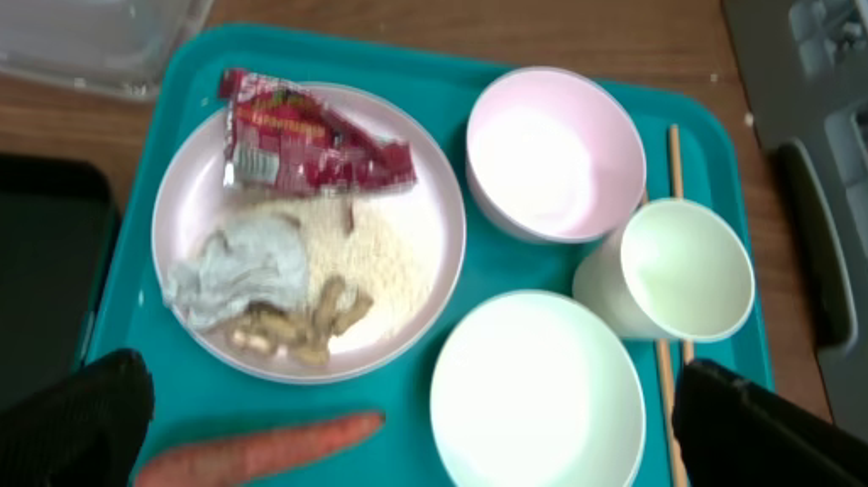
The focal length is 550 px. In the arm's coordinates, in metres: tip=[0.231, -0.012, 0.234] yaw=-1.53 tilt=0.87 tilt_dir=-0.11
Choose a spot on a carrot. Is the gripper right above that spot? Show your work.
Carrot: pixel (234, 460)
Where the gripper would land: (335, 403)
Error right in the picture ≈ -0.050 m
Error up in the picture ≈ -0.029 m
Picture right, in the arm's axes = (cos(yaw), sin(yaw)) = (cos(-1.53), sin(-1.53)) = (0.041, -0.999)
Picture up, in the arm's axes = (-sin(yaw), cos(yaw)) = (0.999, 0.041)
Move = error right × picture right + error up × picture up = -0.050 × (0.041, -0.999) + (-0.029) × (0.999, 0.041) = (-0.031, 0.049) m
Goal = tip + move = (0.231, -0.012) + (-0.031, 0.049) = (0.200, 0.037) m
Length of the move = √((-0.031)² + 0.049²) = 0.058 m
Lined up (within 0.02 m)? 0.058 ≥ 0.02, so no
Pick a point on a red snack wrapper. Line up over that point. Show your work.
Red snack wrapper: pixel (302, 151)
Where the gripper would land: (335, 403)
Error right in the picture ≈ -0.032 m
Error up in the picture ≈ 0.147 m
Picture right, in the arm's axes = (cos(yaw), sin(yaw)) = (cos(-1.53), sin(-1.53)) = (0.041, -0.999)
Picture up, in the arm's axes = (-sin(yaw), cos(yaw)) = (0.999, 0.041)
Move = error right × picture right + error up × picture up = -0.032 × (0.041, -0.999) + 0.147 × (0.999, 0.041) = (0.146, 0.038) m
Goal = tip + move = (0.231, -0.012) + (0.146, 0.038) = (0.377, 0.026) m
Length of the move = √(0.146² + 0.038²) = 0.151 m
Already lined up (within 0.02 m)? 0.151 ≥ 0.02, so no
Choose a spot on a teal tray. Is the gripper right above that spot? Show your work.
Teal tray: pixel (215, 403)
Where the gripper would land: (335, 403)
Error right in the picture ≈ -0.066 m
Error up in the picture ≈ -0.001 m
Picture right, in the arm's axes = (cos(yaw), sin(yaw)) = (cos(-1.53), sin(-1.53)) = (0.041, -0.999)
Picture up, in the arm's axes = (-sin(yaw), cos(yaw)) = (0.999, 0.041)
Move = error right × picture right + error up × picture up = -0.066 × (0.041, -0.999) + (-0.001) × (0.999, 0.041) = (-0.004, 0.066) m
Goal = tip + move = (0.231, -0.012) + (-0.004, 0.066) = (0.227, 0.054) m
Length of the move = √((-0.004)² + 0.066²) = 0.066 m
Lined up (within 0.02 m)? 0.066 ≥ 0.02, so no
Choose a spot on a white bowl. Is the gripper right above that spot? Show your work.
White bowl: pixel (538, 408)
Where the gripper would land: (335, 403)
Error right in the picture ≈ 0.120 m
Error up in the picture ≈ -0.001 m
Picture right, in the arm's axes = (cos(yaw), sin(yaw)) = (cos(-1.53), sin(-1.53)) = (0.041, -0.999)
Picture up, in the arm's axes = (-sin(yaw), cos(yaw)) = (0.999, 0.041)
Move = error right × picture right + error up × picture up = 0.120 × (0.041, -0.999) + (-0.001) × (0.999, 0.041) = (0.004, -0.120) m
Goal = tip + move = (0.231, -0.012) + (0.004, -0.120) = (0.235, -0.132) m
Length of the move = √(0.004² + (-0.120)²) = 0.120 m
Lined up (within 0.02 m)? 0.120 ≥ 0.02, so no
